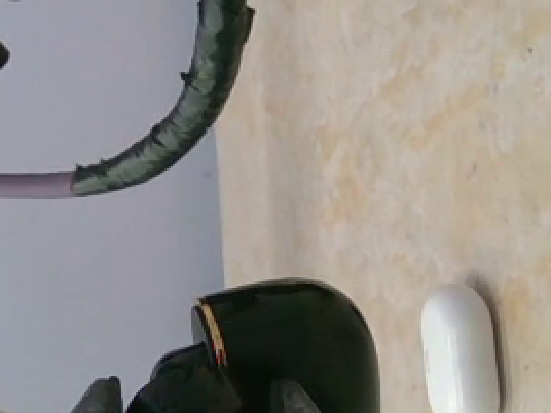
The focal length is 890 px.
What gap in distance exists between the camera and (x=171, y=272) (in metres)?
0.94

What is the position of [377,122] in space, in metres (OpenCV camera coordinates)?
(0.055, -0.045, 0.498)

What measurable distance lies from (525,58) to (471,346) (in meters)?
0.12

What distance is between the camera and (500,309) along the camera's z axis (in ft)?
1.26

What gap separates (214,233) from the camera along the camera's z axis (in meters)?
0.95

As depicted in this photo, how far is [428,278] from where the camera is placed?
449 mm

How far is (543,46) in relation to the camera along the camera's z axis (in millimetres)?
342

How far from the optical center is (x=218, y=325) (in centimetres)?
14.8

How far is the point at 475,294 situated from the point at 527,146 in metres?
0.07

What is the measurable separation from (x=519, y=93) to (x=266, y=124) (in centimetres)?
37.3

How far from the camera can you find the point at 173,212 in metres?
0.93

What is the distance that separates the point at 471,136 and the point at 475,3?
56 millimetres

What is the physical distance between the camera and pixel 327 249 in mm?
593

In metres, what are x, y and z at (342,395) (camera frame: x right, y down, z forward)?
(0.011, 0.032, 0.150)

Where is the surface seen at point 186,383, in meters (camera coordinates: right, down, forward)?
(-0.014, 0.028, 0.138)

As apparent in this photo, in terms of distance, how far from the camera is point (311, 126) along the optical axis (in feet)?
1.99
